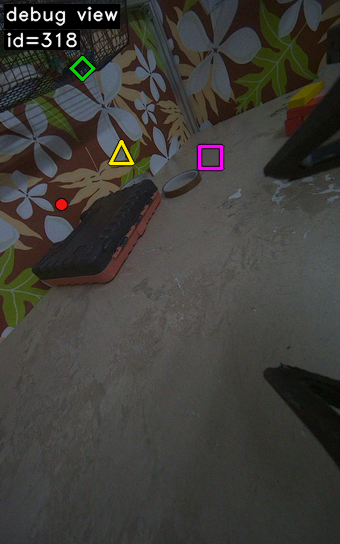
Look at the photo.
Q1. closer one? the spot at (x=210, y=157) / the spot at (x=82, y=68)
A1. spot at (x=82, y=68)

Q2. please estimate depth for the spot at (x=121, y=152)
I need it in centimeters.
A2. 59.1

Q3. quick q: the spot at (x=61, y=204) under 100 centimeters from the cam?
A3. yes

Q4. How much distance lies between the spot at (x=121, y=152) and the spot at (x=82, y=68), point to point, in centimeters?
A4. 21.8

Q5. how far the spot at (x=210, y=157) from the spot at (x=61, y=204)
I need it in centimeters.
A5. 38.5

